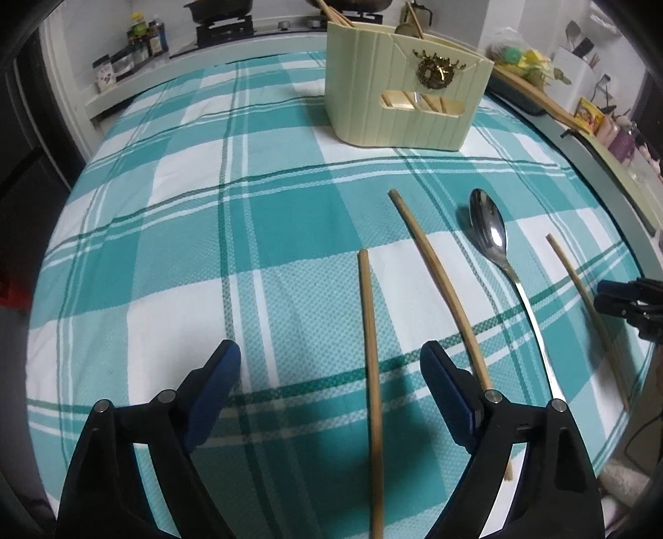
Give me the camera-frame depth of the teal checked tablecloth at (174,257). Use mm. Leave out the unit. 162
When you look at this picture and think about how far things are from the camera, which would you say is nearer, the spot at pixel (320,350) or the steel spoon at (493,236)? spot at pixel (320,350)
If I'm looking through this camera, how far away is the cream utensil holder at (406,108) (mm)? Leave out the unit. 198
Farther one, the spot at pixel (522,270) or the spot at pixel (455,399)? spot at pixel (522,270)
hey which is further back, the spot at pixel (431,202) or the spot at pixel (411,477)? spot at pixel (431,202)
